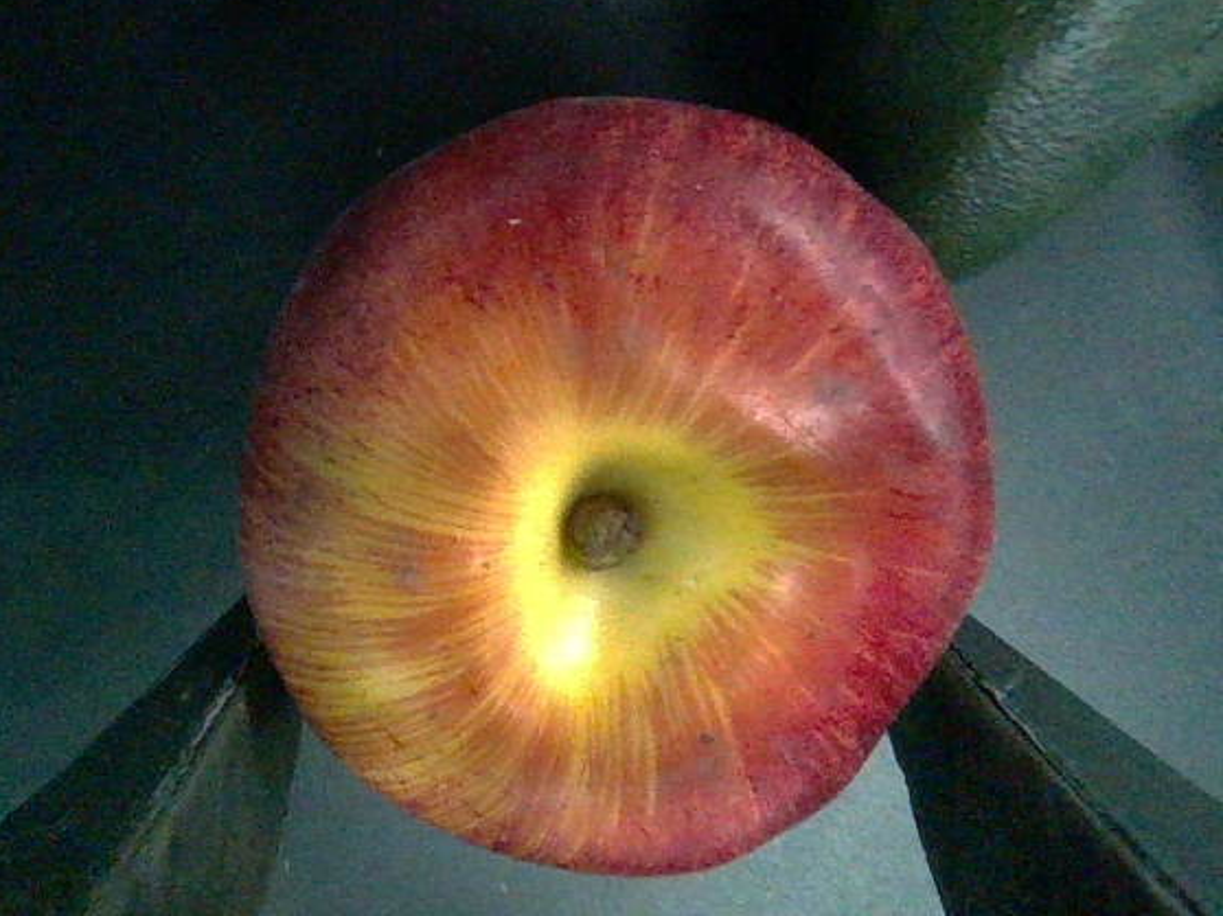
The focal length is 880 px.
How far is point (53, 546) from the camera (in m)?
0.135
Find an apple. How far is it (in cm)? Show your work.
Location: (616, 509)
Opposite edges: (384, 792), (834, 166)
Size in the image = sqrt((834 - 384)^2 + (792 - 166)^2) = 771 px
Physical size ≈ 6.5 cm
Depth = focal length * physical size / size in the image = 880 * 6.5 / 771 = 7.4 cm
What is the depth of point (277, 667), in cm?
7.5
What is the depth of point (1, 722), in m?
0.135
